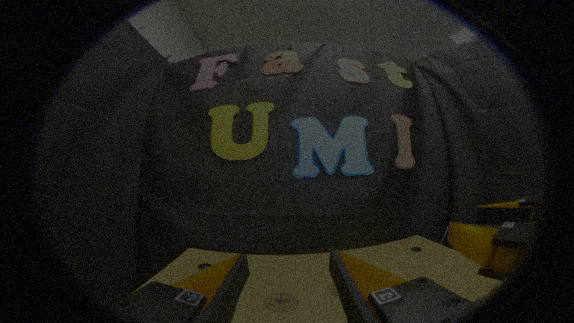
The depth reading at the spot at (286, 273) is 47.9 centimeters.
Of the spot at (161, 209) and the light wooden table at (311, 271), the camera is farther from the spot at (161, 209).
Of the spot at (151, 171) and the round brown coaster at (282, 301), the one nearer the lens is the round brown coaster at (282, 301).
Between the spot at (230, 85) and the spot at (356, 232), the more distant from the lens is the spot at (230, 85).
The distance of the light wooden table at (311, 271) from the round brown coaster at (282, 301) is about 20.5 centimeters.
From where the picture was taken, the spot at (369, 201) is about 79.5 centimeters away.
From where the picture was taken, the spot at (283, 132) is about 84.8 centimeters away.
